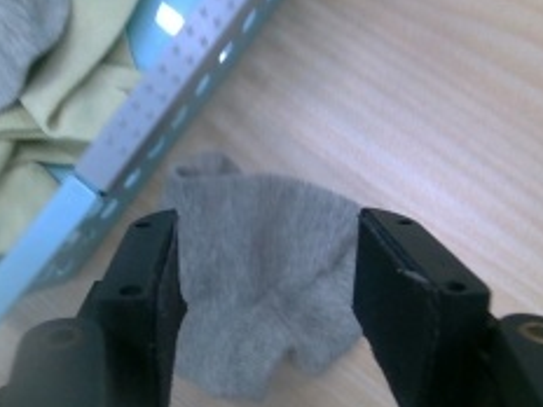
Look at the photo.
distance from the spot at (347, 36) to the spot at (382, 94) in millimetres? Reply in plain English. A string stretched from the spot at (347, 36) to the spot at (382, 94) would measure 28 millimetres.
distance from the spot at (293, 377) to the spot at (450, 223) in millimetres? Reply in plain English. A string stretched from the spot at (293, 377) to the spot at (450, 223) would measure 88 millimetres.
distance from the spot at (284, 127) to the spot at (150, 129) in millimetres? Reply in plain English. A string stretched from the spot at (284, 127) to the spot at (150, 129) would measure 88 millimetres.
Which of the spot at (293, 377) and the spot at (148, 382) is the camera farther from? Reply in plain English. Between the spot at (293, 377) and the spot at (148, 382), the more distant from the lens is the spot at (293, 377).
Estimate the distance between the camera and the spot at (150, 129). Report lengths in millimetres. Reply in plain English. From where the picture was taken, the spot at (150, 129) is about 134 millimetres away.
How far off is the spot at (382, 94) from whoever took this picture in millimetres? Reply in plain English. The depth of the spot at (382, 94) is 212 millimetres.
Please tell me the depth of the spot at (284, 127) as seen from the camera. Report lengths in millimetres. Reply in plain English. Looking through the camera, the spot at (284, 127) is about 213 millimetres away.
